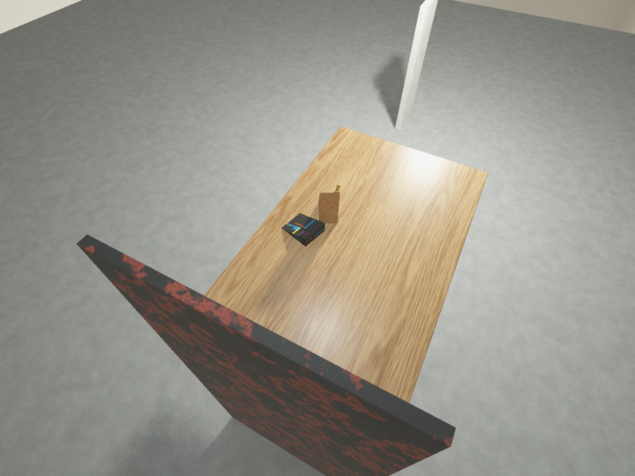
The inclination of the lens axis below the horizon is 53 degrees.
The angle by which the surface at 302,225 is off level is 19 degrees.
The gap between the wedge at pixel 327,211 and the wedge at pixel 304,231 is 0.4 inches.
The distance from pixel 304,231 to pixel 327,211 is 3.4 inches.
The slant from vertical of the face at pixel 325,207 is 0 degrees.
